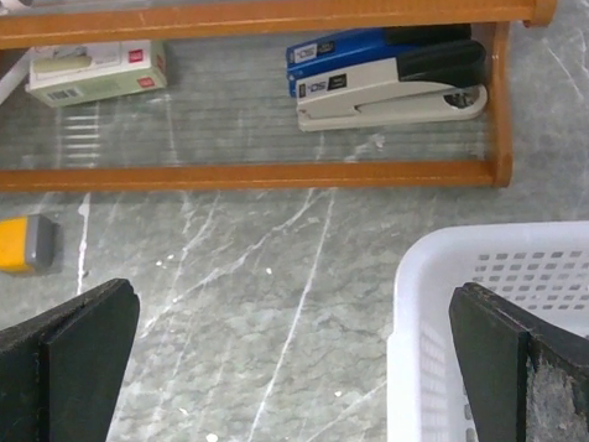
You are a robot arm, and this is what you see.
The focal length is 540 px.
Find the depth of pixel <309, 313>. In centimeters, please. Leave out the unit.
41.2
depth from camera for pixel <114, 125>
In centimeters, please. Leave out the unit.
50.3
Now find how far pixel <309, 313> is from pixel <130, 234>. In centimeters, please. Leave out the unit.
17.0
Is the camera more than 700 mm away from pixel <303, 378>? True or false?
false
